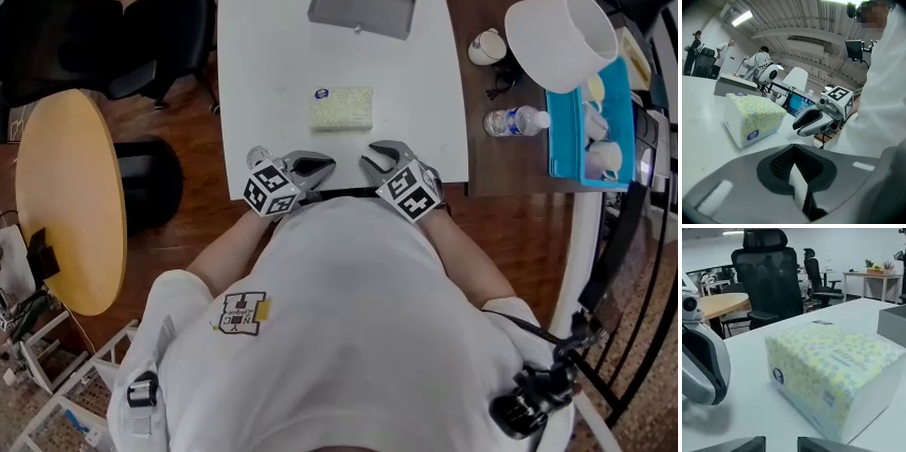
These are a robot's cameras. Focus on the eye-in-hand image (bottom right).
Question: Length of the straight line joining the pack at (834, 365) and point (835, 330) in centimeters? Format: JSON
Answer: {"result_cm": 6.3}

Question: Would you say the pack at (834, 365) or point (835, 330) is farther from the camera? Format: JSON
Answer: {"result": "point (835, 330)"}

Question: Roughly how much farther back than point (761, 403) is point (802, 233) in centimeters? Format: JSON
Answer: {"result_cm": 447.9}

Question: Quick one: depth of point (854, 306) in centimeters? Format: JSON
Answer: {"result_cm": 60.2}

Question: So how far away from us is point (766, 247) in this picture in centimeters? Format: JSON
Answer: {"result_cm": 108.9}

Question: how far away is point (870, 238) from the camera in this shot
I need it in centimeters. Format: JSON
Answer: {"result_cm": 337.4}

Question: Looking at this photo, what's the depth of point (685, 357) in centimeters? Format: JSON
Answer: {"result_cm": 12.2}

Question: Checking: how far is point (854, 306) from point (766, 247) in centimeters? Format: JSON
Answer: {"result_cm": 82.7}

